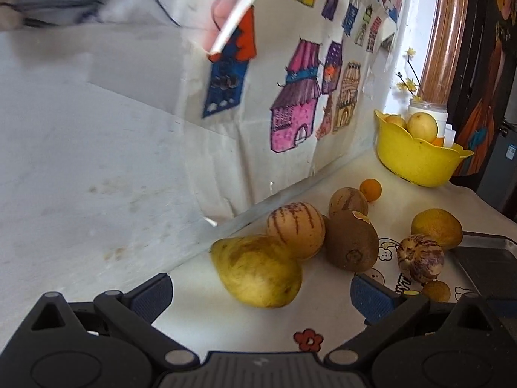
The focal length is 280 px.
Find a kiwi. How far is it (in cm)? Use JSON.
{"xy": [352, 238], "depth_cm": 22.9}
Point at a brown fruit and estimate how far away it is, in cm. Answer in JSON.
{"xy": [345, 199], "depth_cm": 30.5}
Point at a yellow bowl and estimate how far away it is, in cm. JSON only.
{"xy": [414, 160], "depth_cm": 43.9}
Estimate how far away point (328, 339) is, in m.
0.18
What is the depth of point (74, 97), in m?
0.10
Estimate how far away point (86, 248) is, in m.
0.14
